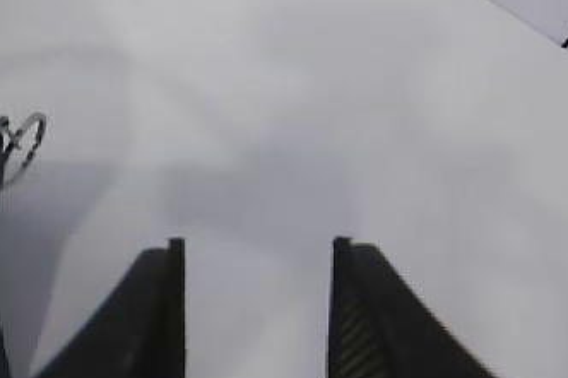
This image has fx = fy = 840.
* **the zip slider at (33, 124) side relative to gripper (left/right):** Left.
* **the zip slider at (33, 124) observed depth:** 16in.
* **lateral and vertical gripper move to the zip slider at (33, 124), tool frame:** 4in to the left; 4in down.
